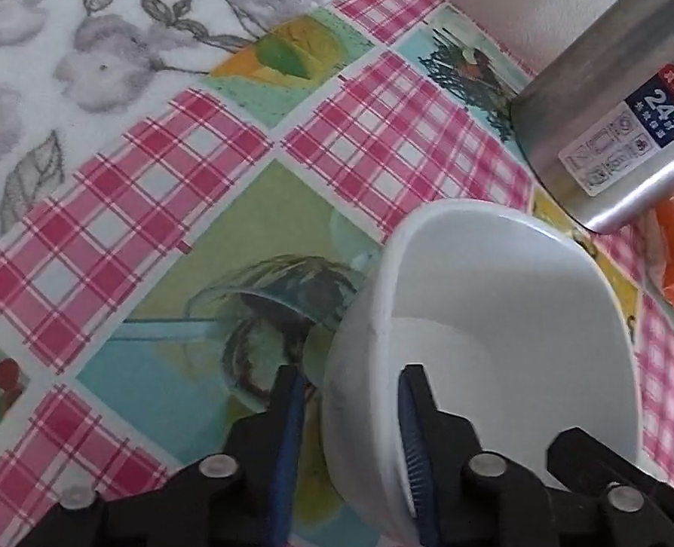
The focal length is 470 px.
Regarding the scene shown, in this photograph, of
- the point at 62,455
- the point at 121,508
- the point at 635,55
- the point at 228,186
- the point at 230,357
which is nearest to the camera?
the point at 121,508

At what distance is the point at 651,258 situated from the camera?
0.969 ft

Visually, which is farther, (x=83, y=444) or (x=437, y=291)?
(x=437, y=291)

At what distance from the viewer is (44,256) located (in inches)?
5.12

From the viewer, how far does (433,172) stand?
0.733 feet

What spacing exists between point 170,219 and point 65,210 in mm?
38

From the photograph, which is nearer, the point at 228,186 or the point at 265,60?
the point at 228,186

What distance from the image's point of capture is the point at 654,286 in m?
0.297

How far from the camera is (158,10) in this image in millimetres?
195

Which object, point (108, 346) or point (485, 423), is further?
point (485, 423)

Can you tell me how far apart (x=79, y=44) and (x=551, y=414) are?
0.815ft

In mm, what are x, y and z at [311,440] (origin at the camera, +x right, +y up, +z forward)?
(-9, -56, 148)

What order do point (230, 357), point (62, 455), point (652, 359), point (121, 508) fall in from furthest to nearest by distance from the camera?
point (652, 359)
point (230, 357)
point (62, 455)
point (121, 508)

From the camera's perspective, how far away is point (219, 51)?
20.0cm

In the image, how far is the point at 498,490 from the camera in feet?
0.224

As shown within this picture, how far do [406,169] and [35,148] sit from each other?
16.5cm

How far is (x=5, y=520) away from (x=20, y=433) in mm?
28

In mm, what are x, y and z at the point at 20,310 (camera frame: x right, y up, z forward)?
(-99, -12, 120)

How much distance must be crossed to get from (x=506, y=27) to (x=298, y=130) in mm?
279

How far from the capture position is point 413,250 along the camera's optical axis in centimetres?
12.7

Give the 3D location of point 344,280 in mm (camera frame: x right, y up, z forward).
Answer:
(3, -3, 178)

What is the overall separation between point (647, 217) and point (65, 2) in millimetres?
418

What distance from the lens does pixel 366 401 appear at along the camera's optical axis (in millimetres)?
93
